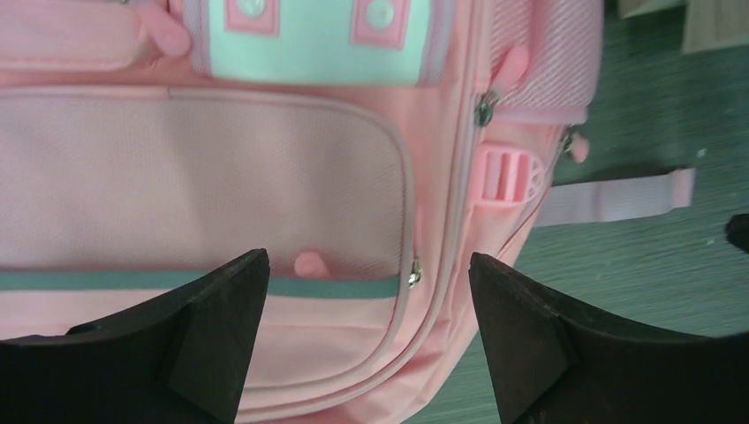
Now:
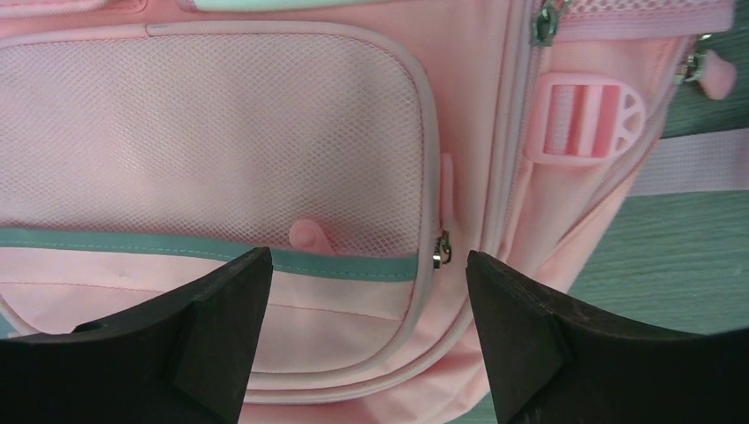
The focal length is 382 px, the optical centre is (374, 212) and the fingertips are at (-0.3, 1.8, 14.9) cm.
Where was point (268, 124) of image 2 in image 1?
[272, 174]
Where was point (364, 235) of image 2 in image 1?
[356, 263]
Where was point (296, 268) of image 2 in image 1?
[299, 293]
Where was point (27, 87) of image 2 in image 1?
[34, 134]
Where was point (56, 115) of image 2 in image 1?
[61, 160]
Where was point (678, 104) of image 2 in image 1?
[559, 166]
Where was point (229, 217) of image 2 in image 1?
[234, 252]
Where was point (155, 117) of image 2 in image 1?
[167, 166]
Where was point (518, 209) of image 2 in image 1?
[464, 239]
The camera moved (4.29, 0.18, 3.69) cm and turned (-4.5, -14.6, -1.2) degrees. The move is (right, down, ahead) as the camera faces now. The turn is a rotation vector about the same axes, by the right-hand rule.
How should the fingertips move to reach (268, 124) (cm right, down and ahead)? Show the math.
Same point in image 1: (272, 174)
Lens distortion: small
Corrected for the turn = (272, 174) rotated by (4.5, 14.6, 1.2) degrees = (372, 144)
Shift in x = 372 - 268 = 104 px
Pixels from centre = 372 - 374 = -2 px
Depth = (focal length * move right - pixels from centre * move ahead) / shift = (382 * 4.29 - (-2) * 3.69) / 104 = (1638.78 - (-7.38)) / 104 = 1646.16 / 104 = 15.8 cm
Right of the camera = (x - centre x) * depth / focal length = (268 - 374) * 15.8 / 382 = -4.4 cm
Down from the camera = (y - centre y) * depth / focal length = (124 - 212) * 15.8 / 382 = -3.6 cm
From the fingertips = (right, down, depth) - fingertips = (-4.4, -3.6, 15.8) - (-0.3, 1.8, 14.9) = (-4.1, -5.4, 0.9) cm
Is that point where the fingertips would close? no
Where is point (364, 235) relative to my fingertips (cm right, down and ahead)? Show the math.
Same point in image 1: (356, 263)
Lens distortion: small
Corrected for the turn = (356, 263) rotated by (4.5, 14.6, 1.2) degrees = (454, 234)
Shift in x = 454 - 364 = 90 px
Pixels from centre = 454 - 374 = 80 px
Depth = (focal length * move right - pixels from centre * move ahead) / shift = (382 * 4.29 - 80 * 3.69) / 90 = (1638.78 - 295.2) / 90 = 1343.58 / 90 = 14.9 cm
Right of the camera = (x - centre x) * depth / focal length = (364 - 374) * 14.9 / 382 = -0.4 cm
Down from the camera = (y - centre y) * depth / focal length = (235 - 212) * 14.9 / 382 = 0.9 cm
From the fingertips = (right, down, depth) - fingertips = (-0.4, 0.9, 14.9) - (-0.3, 1.8, 14.9) = (-0.1, -0.9, 0.0) cm
Is that point where the fingertips would close? maybe
